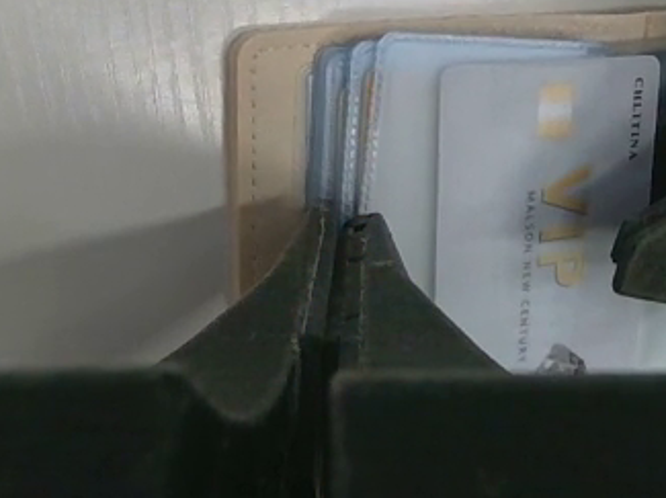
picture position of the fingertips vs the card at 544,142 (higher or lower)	Lower
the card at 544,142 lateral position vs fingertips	Right: 39 mm
